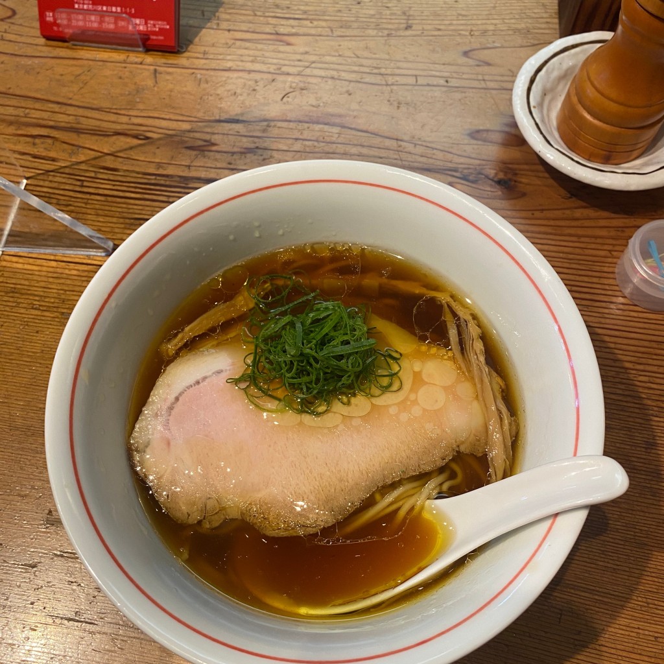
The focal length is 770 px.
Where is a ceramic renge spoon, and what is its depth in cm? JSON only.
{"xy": [505, 514], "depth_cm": 25.6}
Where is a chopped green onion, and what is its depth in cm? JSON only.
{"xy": [310, 350], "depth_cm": 28.4}
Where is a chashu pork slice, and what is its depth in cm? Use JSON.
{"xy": [299, 449], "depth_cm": 28.7}
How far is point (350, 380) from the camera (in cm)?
28.9
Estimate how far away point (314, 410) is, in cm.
29.2
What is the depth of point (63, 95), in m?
0.373
